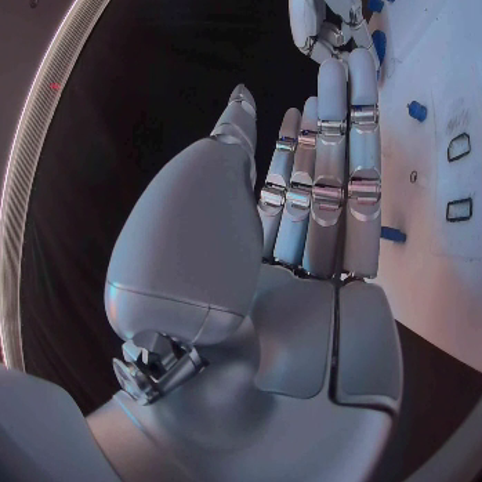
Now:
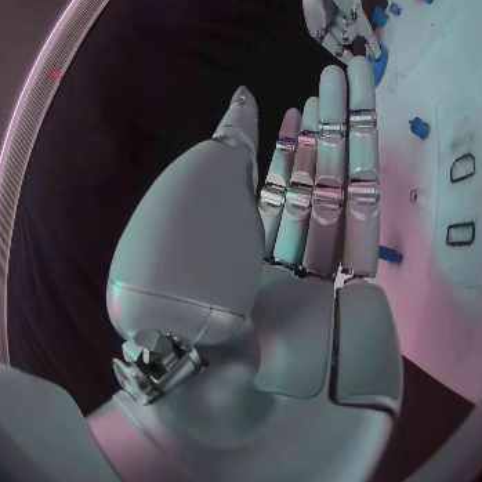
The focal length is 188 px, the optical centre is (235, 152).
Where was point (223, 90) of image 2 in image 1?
[222, 87]
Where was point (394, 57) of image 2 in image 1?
[390, 43]
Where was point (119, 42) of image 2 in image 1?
[117, 47]
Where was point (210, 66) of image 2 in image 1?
[210, 65]
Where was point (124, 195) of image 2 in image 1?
[131, 198]
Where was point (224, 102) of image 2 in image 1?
[223, 100]
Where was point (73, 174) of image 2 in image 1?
[79, 182]
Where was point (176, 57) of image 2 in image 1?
[175, 58]
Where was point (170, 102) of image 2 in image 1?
[172, 103]
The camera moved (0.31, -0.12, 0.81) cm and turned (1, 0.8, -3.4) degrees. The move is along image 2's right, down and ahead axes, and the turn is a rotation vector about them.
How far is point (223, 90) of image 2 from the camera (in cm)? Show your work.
Same point in image 1: (222, 87)
Lens distortion: too large to triangulate
Depth by eye: about 70.9 cm
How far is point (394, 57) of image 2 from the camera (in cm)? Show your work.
Same point in image 1: (390, 43)
Lens distortion: too large to triangulate
Depth by eye: about 20.6 cm
